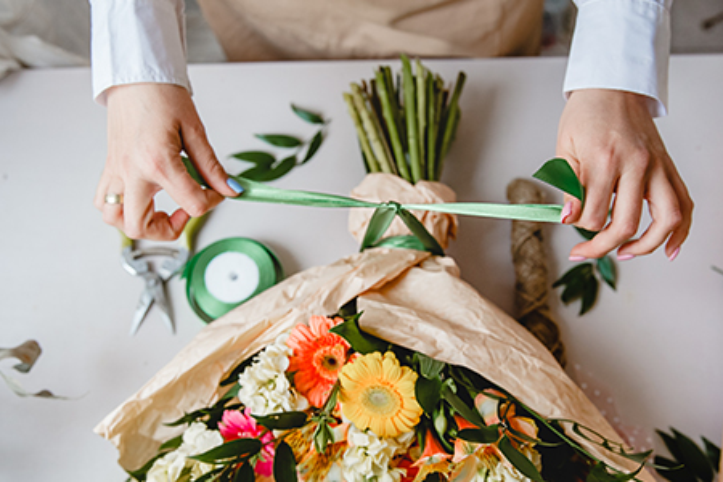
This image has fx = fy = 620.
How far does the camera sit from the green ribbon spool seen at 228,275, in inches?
22.0
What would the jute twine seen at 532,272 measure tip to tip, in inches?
6.6
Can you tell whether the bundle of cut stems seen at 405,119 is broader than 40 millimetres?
yes
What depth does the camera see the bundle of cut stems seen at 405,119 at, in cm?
58.2
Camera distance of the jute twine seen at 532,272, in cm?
54.7
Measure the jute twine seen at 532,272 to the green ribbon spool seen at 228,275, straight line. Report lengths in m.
0.270
